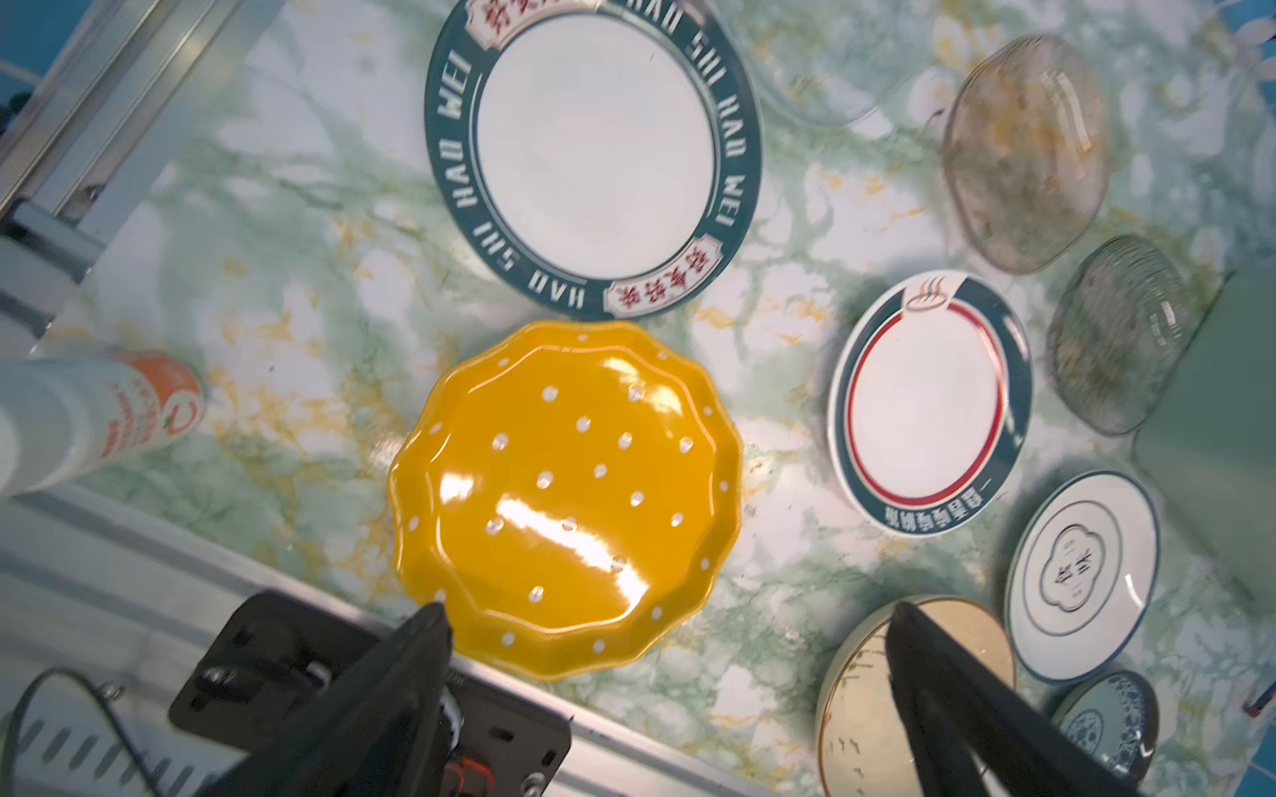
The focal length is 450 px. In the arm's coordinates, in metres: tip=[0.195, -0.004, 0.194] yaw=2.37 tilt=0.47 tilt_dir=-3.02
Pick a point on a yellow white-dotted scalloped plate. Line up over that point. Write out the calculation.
Yellow white-dotted scalloped plate: at (565, 474)
Going straight down, the gripper lands at: (566, 432)
Offset right in the image ≈ -0.002 m
Offset up in the image ≈ -0.024 m
Image right, in the arm's axes = (cos(yaw), sin(yaw)) = (cos(2.37), sin(2.37)) = (-0.717, 0.697)
Image up, in the arm's axes = (-sin(yaw), cos(yaw)) = (-0.697, -0.717)
Move = offset right × image right + offset up × image up = -0.002 × (-0.717, 0.697) + (-0.024) × (-0.697, -0.717) = (0.018, 0.016) m
New position = tip + move = (0.195, -0.004) + (0.018, 0.016) = (0.213, 0.012) m
Distance to move = √(0.018² + 0.016²) = 0.024 m
Already lined up (within 0.02 m)? 0.024 ≥ 0.02, so no
